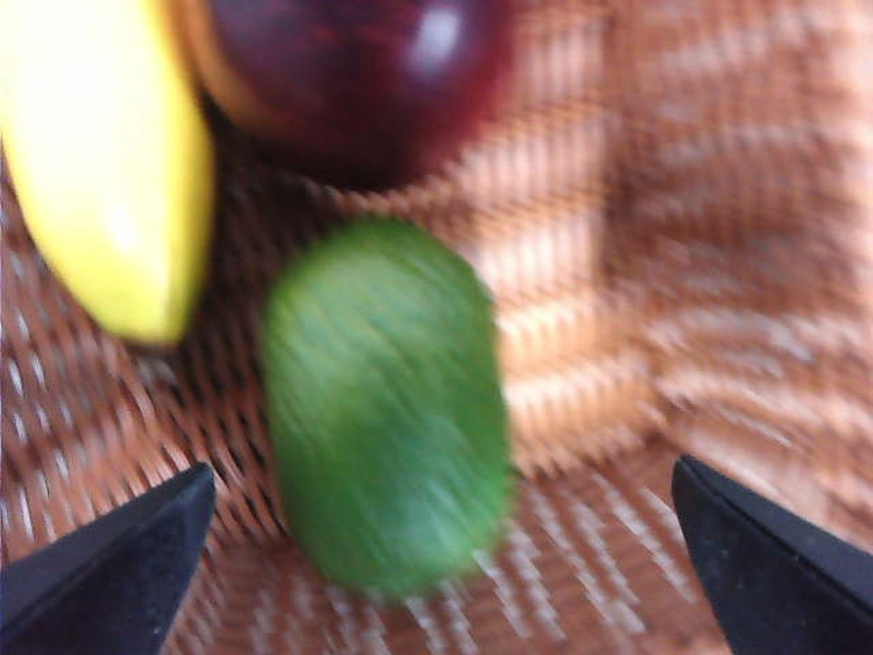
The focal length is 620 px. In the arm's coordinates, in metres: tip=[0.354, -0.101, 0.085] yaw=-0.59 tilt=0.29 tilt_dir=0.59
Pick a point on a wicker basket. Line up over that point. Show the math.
Wicker basket: at (614, 273)
Going straight down, the gripper lands at: (451, 477)
Offset right in the picture ≈ 0.055 m
Offset up in the picture ≈ 0.039 m
Picture right, in the arm's axes = (cos(yaw), sin(yaw)) = (cos(-0.59), sin(-0.59)) = (0.831, -0.556)
Picture up, in the arm's axes = (-sin(yaw), cos(yaw)) = (0.556, 0.831)
Move = offset right × picture right + offset up × picture up = 0.055 × (0.831, -0.556) + 0.039 × (0.556, 0.831) = (0.067, 0.002) m
Goal = tip + move = (0.354, -0.101) + (0.067, 0.002) = (0.421, -0.099) m
Length of the move = √(0.067² + 0.002²) = 0.067 m
Lined up before moving (within 0.02 m)? 0.067 ≥ 0.02, so no
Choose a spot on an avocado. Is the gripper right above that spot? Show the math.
Avocado: at (385, 411)
Going straight down, the gripper lands at: (451, 477)
Offset right in the picture ≈ -0.013 m
Offset up in the picture ≈ 0.014 m
Picture right, in the arm's axes = (cos(yaw), sin(yaw)) = (cos(-0.59), sin(-0.59)) = (0.831, -0.556)
Picture up, in the arm's axes = (-sin(yaw), cos(yaw)) = (0.556, 0.831)
Move = offset right × picture right + offset up × picture up = -0.013 × (0.831, -0.556) + 0.014 × (0.556, 0.831) = (-0.003, 0.019) m
Goal = tip + move = (0.354, -0.101) + (-0.003, 0.019) = (0.351, -0.082) m
Length of the move = √((-0.003)² + 0.019²) = 0.019 m
Lined up (within 0.02 m)? 0.019 < 0.02, so yes
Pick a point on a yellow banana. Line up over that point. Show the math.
Yellow banana: at (111, 179)
Going straight down, the gripper lands at: (451, 477)
Offset right in the picture ≈ -0.065 m
Offset up in the picture ≈ 0.059 m
Picture right, in the arm's axes = (cos(yaw), sin(yaw)) = (cos(-0.59), sin(-0.59)) = (0.831, -0.556)
Picture up, in the arm's axes = (-sin(yaw), cos(yaw)) = (0.556, 0.831)
Move = offset right × picture right + offset up × picture up = -0.065 × (0.831, -0.556) + 0.059 × (0.556, 0.831) = (-0.021, 0.085) m
Goal = tip + move = (0.354, -0.101) + (-0.021, 0.085) = (0.333, -0.016) m
Length of the move = √((-0.021)² + 0.085²) = 0.088 m
Lined up before moving (within 0.02 m)? 0.088 ≥ 0.02, so no
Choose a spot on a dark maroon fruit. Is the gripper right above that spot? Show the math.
Dark maroon fruit: at (356, 70)
Going straight down, the gripper lands at: (451, 477)
Offset right in the picture ≈ -0.017 m
Offset up in the picture ≈ 0.075 m
Picture right, in the arm's axes = (cos(yaw), sin(yaw)) = (cos(-0.59), sin(-0.59)) = (0.831, -0.556)
Picture up, in the arm's axes = (-sin(yaw), cos(yaw)) = (0.556, 0.831)
Move = offset right × picture right + offset up × picture up = -0.017 × (0.831, -0.556) + 0.075 × (0.556, 0.831) = (0.028, 0.072) m
Goal = tip + move = (0.354, -0.101) + (0.028, 0.072) = (0.382, -0.029) m
Length of the move = √(0.028² + 0.072²) = 0.077 m
Lined up (within 0.02 m)? 0.077 ≥ 0.02, so no
